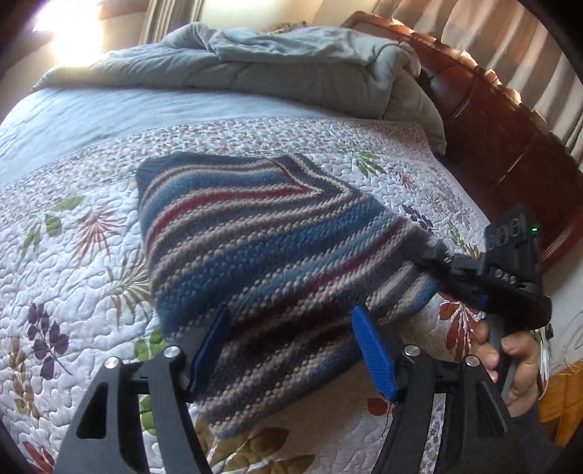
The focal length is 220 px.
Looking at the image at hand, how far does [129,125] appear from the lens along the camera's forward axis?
343 millimetres

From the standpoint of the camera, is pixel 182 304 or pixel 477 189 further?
pixel 477 189

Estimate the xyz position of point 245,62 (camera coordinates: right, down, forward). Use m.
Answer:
(-0.134, -0.546, 0.478)

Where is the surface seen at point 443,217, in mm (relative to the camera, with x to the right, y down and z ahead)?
(373, -74, 452)

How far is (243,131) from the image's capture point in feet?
1.305

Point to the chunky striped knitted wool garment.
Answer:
[251,251]

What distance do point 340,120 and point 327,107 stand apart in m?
0.102

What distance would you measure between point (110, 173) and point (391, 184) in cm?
53.8

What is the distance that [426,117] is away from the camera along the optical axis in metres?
0.642

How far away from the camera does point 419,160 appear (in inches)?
23.40

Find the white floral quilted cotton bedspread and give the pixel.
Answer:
[73, 255]

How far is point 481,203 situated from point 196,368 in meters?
1.062

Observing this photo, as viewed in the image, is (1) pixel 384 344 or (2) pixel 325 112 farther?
(2) pixel 325 112

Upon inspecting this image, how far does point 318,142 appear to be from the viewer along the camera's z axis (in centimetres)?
44.0

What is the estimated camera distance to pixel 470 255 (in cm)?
40.9

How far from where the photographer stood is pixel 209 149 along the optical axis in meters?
0.343

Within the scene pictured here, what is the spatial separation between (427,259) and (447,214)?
42.4 centimetres

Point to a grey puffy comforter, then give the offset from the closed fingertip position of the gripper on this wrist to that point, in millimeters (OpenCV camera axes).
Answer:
(291, 69), offset (1, -559, 372)

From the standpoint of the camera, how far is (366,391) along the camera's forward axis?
7.43 inches

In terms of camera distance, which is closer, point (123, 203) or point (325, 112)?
point (123, 203)
